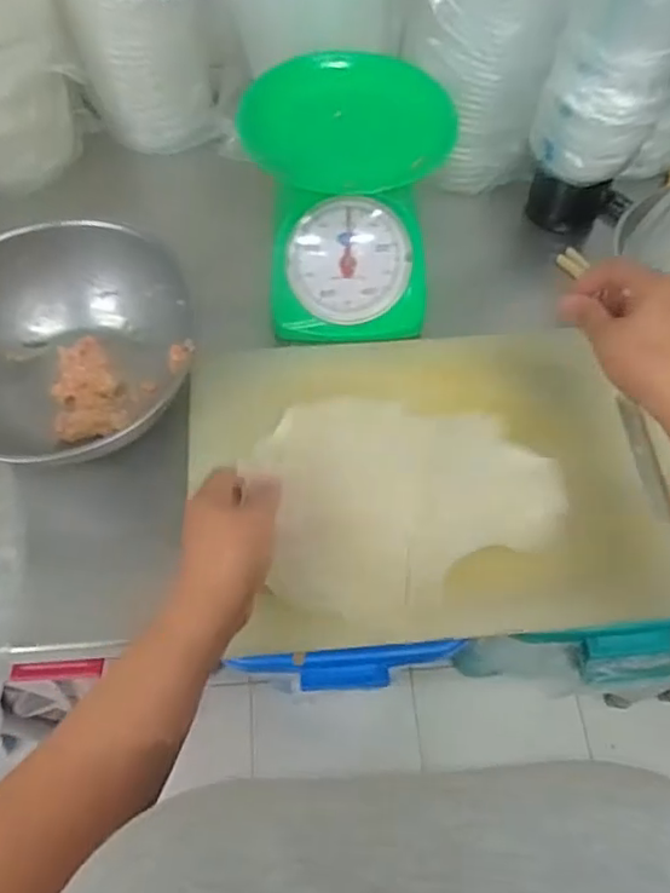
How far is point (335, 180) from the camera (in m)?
0.524
